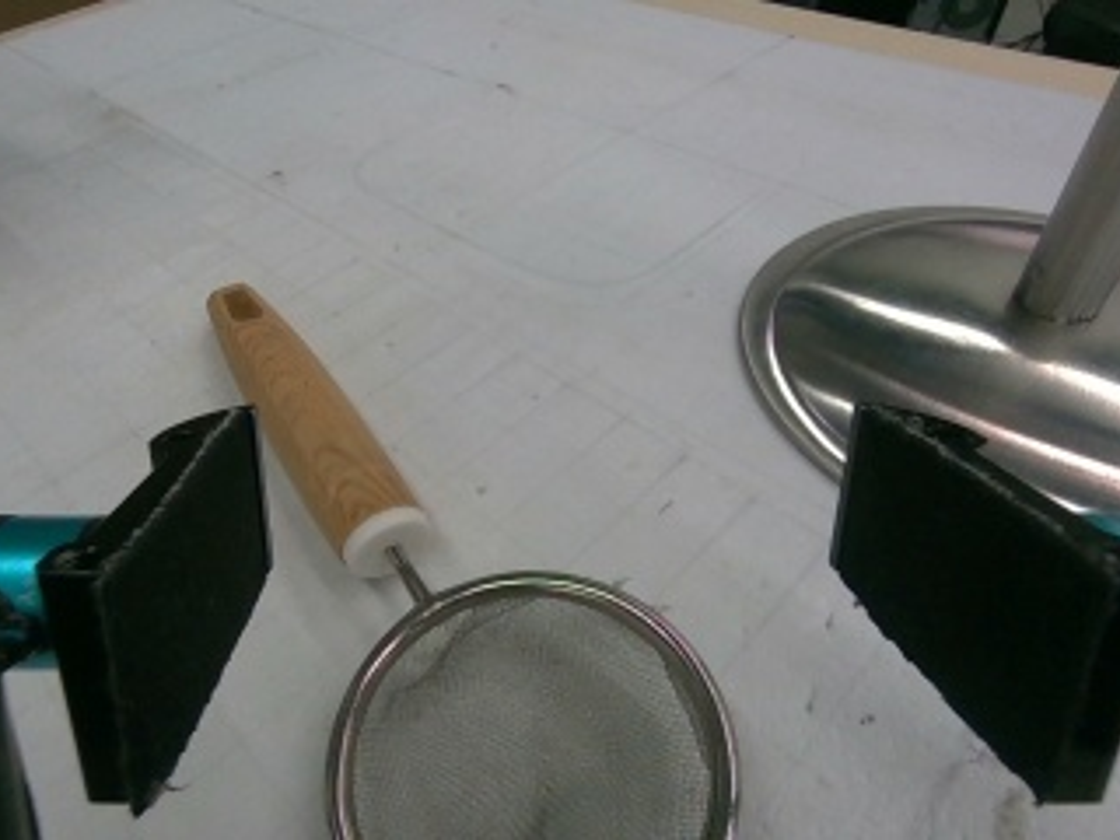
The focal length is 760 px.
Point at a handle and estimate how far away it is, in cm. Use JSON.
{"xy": [372, 519], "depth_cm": 15.8}
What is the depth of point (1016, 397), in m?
0.183
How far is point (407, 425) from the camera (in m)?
0.204
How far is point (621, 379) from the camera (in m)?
0.210
